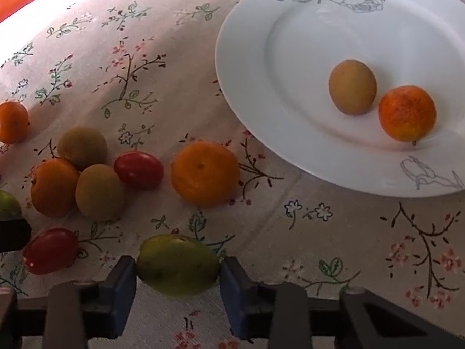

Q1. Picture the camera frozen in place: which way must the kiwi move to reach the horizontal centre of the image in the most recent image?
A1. right

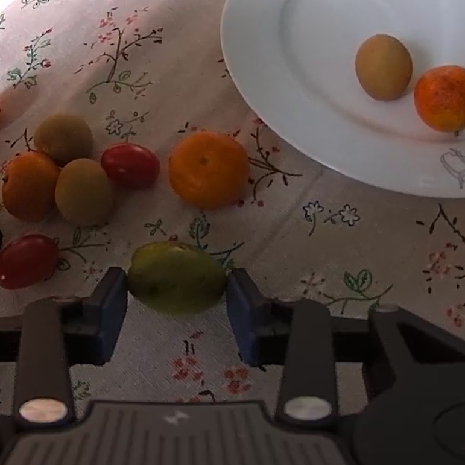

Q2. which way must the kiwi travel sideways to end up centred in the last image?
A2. right

